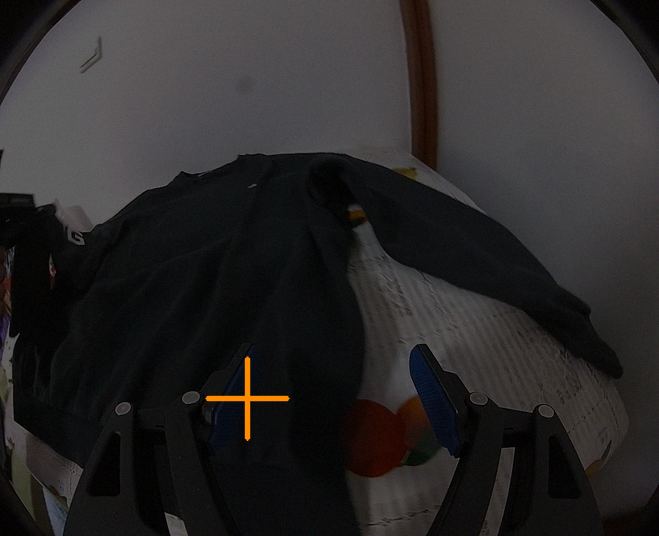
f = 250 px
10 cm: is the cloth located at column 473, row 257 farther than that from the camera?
Yes.
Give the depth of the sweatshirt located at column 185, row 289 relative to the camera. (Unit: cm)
22.8 cm.
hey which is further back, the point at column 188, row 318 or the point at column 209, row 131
The point at column 209, row 131.
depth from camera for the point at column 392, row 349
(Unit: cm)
18.3 cm.
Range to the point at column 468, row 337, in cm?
17.8 cm.
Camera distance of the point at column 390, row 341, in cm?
18.7 cm.
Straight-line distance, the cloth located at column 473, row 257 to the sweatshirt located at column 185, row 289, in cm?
28.8 cm.
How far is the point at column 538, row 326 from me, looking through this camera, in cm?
17.0 cm.
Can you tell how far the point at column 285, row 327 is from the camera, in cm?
18.7 cm.
